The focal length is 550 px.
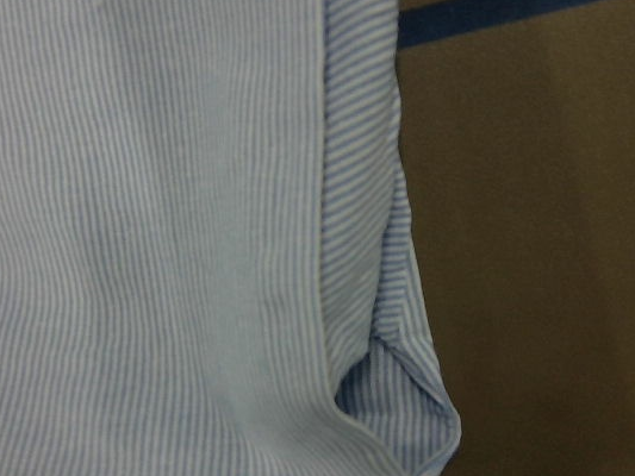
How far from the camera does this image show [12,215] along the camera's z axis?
0.178m

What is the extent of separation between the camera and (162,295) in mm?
171

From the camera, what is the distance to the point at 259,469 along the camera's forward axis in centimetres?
16.2

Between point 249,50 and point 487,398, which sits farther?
point 487,398

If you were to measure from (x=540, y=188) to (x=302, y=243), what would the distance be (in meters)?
0.067

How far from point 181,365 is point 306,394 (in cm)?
5.0

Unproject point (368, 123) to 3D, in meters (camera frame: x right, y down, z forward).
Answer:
(0.012, -0.027, 0.128)

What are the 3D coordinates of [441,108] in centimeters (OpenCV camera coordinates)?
(3.4, -3.5, 14.8)

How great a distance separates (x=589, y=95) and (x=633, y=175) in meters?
0.024

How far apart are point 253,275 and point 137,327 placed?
0.180 ft

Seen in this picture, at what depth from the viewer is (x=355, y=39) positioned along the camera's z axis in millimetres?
123

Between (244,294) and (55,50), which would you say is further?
(55,50)

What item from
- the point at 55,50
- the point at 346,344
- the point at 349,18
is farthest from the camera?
the point at 55,50

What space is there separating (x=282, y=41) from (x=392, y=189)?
1.83 inches

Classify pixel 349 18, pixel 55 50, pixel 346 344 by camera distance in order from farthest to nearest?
pixel 55 50, pixel 346 344, pixel 349 18

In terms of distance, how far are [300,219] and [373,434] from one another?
5.9 centimetres

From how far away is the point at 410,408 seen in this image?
15.5 centimetres

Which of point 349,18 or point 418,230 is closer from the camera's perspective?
point 349,18

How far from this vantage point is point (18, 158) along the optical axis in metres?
0.175

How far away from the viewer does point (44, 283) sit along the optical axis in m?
0.178

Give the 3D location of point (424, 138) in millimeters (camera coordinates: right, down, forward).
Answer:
(30, -27, 150)

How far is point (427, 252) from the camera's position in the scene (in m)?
0.155

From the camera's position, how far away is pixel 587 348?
0.489ft
